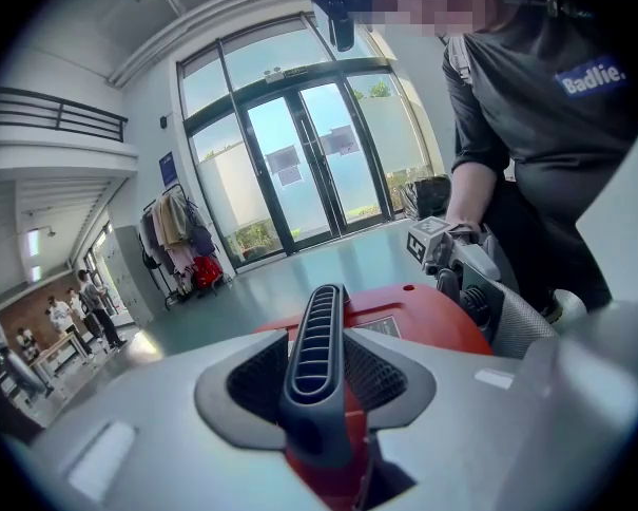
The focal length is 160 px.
**Question:** How much is the distance from the spot at x=367, y=207 to the spot at x=392, y=209 in metres?
**Answer:** 0.37m.

**Question:** Tell me the distance from the viewpoint to the spot at x=367, y=207. (in metres)
**Answer:** 2.14m.

**Question:** whats closer to the camera the spot at x=186, y=167 or the spot at x=312, y=283
**Answer:** The spot at x=312, y=283.

**Question:** I'm wondering how far the spot at x=186, y=167 is from the spot at x=343, y=149. (in metres)
**Answer:** 2.15m.

